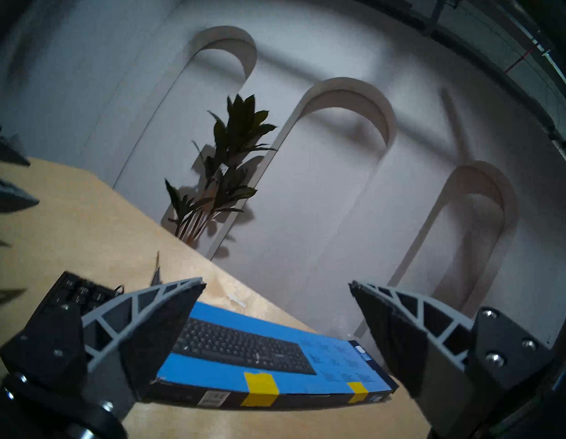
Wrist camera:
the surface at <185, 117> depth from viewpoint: 2.0 metres
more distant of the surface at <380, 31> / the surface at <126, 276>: The surface at <380, 31>
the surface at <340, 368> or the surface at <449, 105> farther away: The surface at <449, 105>
